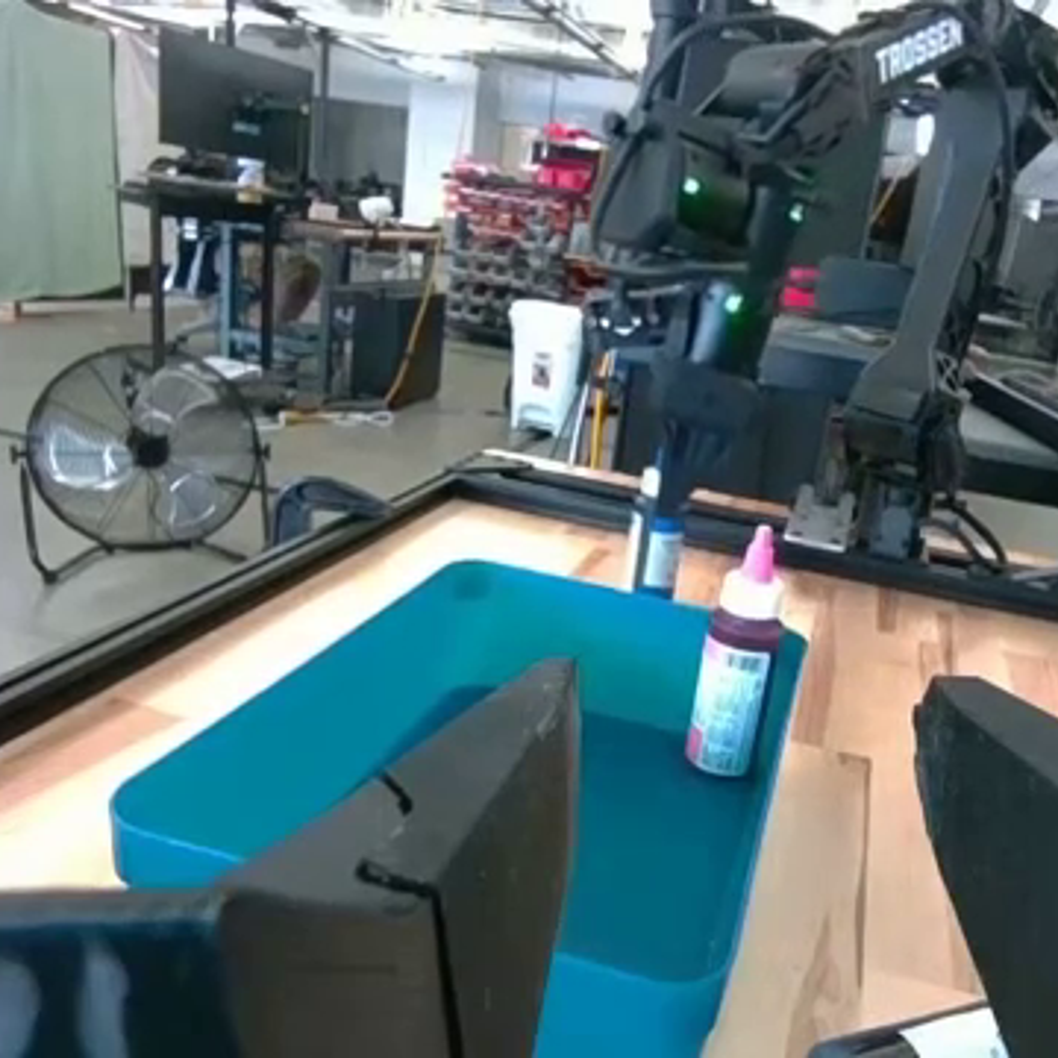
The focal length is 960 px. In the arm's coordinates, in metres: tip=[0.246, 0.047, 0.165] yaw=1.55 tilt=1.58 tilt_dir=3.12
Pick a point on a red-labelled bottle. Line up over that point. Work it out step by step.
Red-labelled bottle: pixel (742, 636)
Spot straight below the gripper: below the image
Offset right in the image ≈ 0.036 m
Offset up in the image ≈ 0.279 m
Image right, in the arm's axes = (cos(yaw), sin(yaw)) = (cos(1.55), sin(1.55)) = (0.021, 1.000)
Image up, in the arm's axes = (-sin(yaw), cos(yaw)) = (-1.000, 0.021)
Move = offset right × image right + offset up × image up = 0.036 × (0.021, 1.000) + 0.279 × (-1.000, 0.021) = (-0.278, 0.042) m
Target = tip + move = (0.246, 0.047) + (-0.278, 0.042) = (-0.032, 0.089) m
Length of the move = √((-0.278)² + 0.042²) = 0.281 m
Lined up already (within 0.02 m)? 0.281 ≥ 0.02, so no
